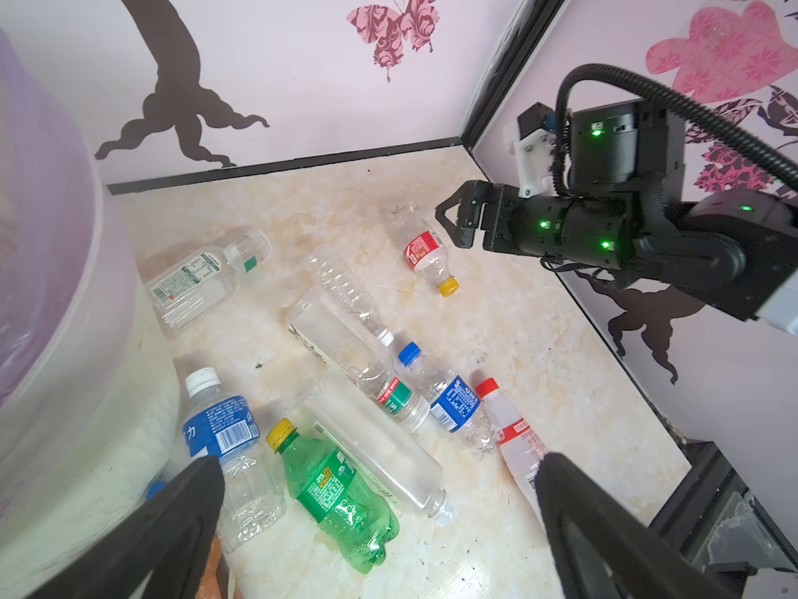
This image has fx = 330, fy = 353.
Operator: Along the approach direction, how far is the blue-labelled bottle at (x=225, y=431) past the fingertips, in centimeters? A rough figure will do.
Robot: 17 centimeters
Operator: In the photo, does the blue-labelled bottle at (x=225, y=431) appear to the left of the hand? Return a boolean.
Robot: true
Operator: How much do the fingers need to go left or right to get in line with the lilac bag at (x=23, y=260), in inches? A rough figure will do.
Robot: left by 5 inches
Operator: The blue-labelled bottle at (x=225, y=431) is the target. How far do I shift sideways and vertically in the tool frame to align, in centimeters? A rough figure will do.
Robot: left by 14 centimeters; down by 17 centimeters
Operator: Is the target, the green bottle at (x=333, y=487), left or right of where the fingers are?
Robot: left
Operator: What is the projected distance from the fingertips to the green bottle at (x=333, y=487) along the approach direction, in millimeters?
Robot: 150 millimeters
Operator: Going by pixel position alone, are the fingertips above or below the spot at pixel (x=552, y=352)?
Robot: below
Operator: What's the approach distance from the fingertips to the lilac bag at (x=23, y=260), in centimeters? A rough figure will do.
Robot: 5 centimeters
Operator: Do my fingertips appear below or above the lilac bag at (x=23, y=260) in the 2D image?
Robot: below
